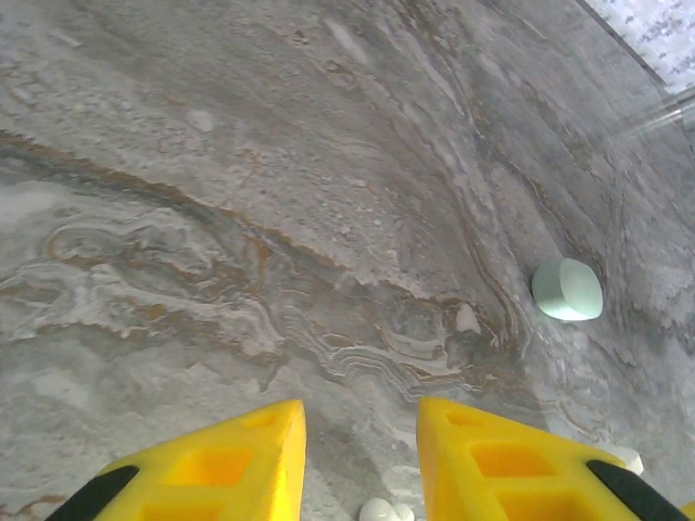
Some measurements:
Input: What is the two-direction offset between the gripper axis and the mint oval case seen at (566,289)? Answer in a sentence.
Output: The alignment correction needed for the mint oval case seen at (566,289) in the end effector's frame is 14.0 centimetres to the right and 6.8 centimetres down.
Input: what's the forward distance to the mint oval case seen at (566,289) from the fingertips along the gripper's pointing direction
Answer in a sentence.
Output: The approach-axis offset between the TCP and the mint oval case seen at (566,289) is 18.1 centimetres.
